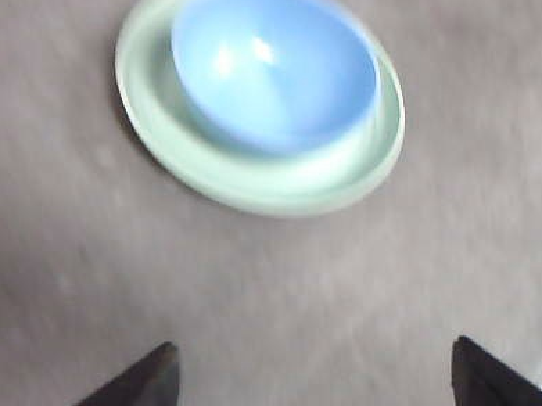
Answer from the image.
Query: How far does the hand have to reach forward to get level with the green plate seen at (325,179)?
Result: Something like 30.5 centimeters.
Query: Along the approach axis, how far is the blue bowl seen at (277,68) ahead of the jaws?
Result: About 36.1 centimeters along the axis.
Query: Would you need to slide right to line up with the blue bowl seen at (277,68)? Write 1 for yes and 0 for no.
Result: 0
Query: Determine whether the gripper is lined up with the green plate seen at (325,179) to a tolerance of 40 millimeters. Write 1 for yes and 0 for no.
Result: 0
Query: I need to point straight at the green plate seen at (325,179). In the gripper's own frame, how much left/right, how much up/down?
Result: It's 0.4 centimeters right and 6.2 centimeters down in the gripper's frame.
